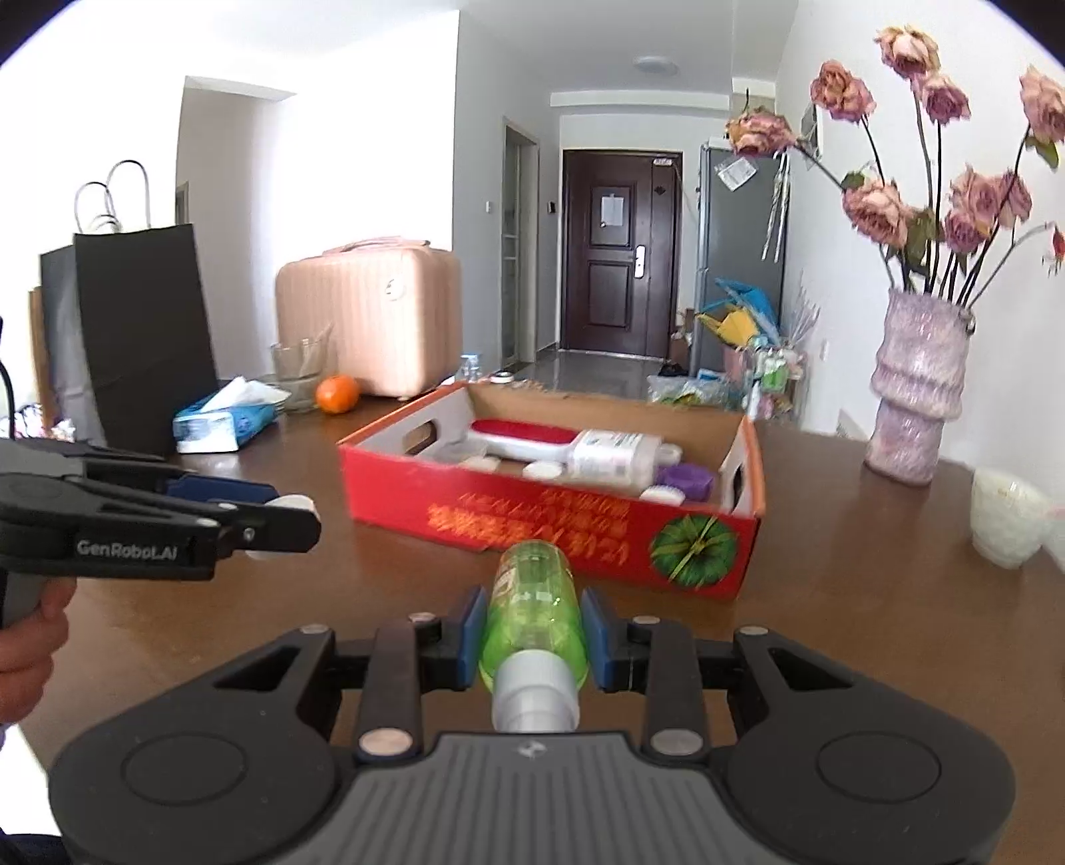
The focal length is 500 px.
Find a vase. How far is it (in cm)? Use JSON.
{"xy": [918, 380], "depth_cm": 45.3}
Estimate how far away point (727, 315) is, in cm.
252.7
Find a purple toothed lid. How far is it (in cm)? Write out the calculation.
Pixel: (689, 478)
Edges: (658, 471), (711, 489)
Apparent size = √((711 − 658)² + (489 − 471)²) = 56 px
Actual size ≈ 5.3 cm
Depth = focal length × actual size ÷ apparent size = 500 × 5.3 ÷ 56 = 47.3 cm
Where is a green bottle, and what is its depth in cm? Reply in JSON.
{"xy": [534, 659], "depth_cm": 10.7}
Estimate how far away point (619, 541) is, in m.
0.327
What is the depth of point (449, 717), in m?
0.233
